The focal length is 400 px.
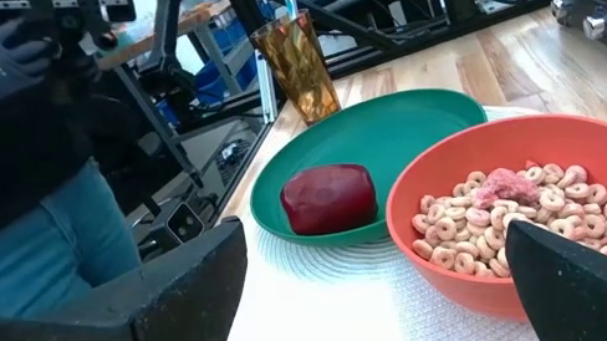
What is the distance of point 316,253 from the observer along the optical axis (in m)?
0.376

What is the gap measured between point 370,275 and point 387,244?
0.034 meters

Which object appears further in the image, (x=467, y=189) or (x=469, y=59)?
(x=469, y=59)

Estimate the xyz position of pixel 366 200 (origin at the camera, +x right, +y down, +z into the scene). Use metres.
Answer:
(0.054, 0.026, 0.339)

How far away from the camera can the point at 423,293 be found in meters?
0.283

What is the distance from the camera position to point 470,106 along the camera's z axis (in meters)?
0.405

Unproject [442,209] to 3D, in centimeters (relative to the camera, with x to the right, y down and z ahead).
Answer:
(9.7, 2.7, 27.4)

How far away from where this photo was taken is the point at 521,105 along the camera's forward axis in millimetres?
437

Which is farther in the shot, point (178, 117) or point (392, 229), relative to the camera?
point (178, 117)

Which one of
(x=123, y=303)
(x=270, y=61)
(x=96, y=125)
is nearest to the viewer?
(x=123, y=303)

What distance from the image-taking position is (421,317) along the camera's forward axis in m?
0.268

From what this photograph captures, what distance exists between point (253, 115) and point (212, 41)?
1999 mm

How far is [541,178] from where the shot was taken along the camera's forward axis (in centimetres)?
26.8

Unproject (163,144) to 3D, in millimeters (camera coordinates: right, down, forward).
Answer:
(-755, -139, 2276)

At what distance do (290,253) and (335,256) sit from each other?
52 mm

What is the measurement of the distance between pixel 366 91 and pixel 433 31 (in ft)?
0.589

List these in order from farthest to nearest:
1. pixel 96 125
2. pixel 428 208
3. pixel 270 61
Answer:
pixel 96 125
pixel 270 61
pixel 428 208

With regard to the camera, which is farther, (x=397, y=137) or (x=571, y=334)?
(x=397, y=137)

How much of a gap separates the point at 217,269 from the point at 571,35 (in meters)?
0.623

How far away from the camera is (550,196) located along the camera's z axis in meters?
0.245

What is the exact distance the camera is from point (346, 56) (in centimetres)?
83.3

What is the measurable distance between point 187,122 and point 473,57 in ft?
2.062

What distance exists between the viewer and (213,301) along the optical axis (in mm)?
85
